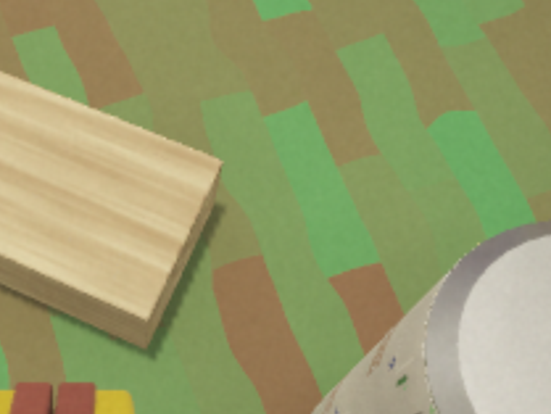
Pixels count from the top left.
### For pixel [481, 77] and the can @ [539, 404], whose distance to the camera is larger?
Pixel [481, 77]

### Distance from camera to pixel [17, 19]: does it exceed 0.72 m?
No

